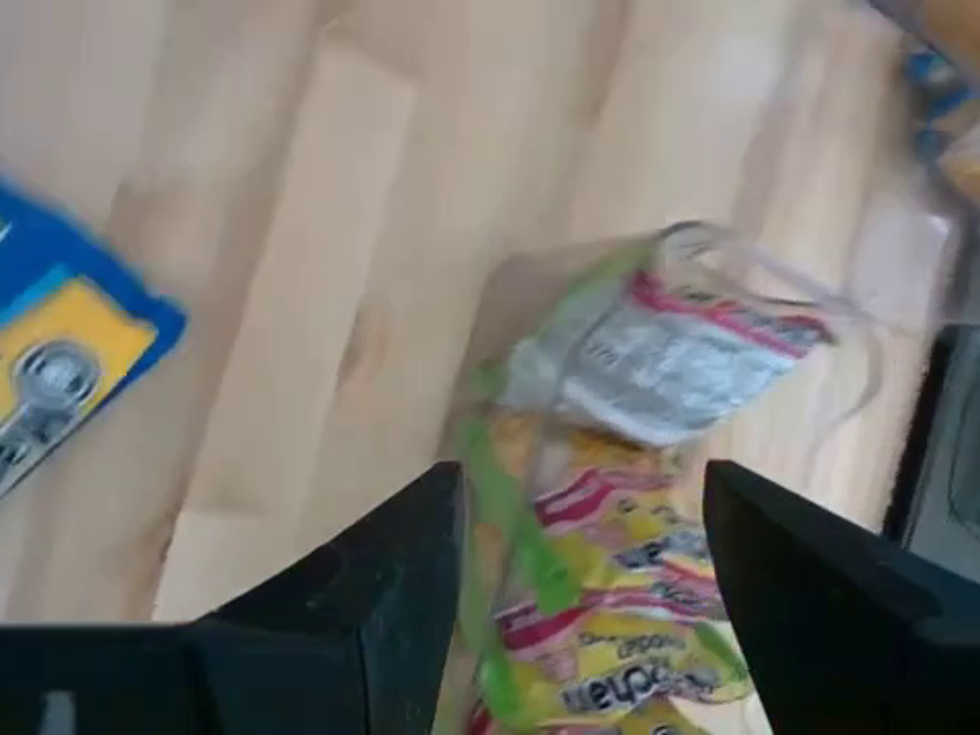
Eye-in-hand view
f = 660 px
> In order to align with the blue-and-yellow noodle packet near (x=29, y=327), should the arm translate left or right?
The blue-and-yellow noodle packet near (x=29, y=327)? left.
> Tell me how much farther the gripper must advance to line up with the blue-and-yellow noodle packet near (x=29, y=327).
Roughly 10.4 cm.
